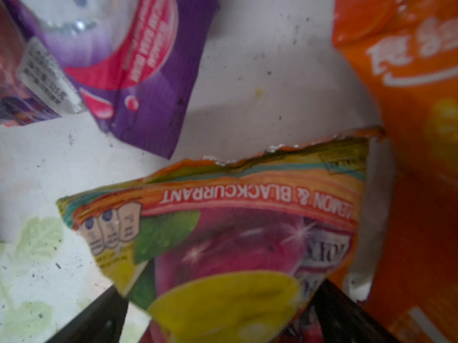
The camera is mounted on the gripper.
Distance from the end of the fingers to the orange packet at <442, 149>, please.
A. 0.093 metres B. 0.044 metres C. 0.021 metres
A
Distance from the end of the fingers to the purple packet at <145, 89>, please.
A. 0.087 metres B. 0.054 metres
A
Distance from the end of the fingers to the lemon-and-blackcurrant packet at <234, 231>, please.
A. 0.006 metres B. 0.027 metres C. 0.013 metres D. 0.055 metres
D
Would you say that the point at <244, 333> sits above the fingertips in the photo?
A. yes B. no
B
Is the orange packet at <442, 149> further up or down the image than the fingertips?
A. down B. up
B
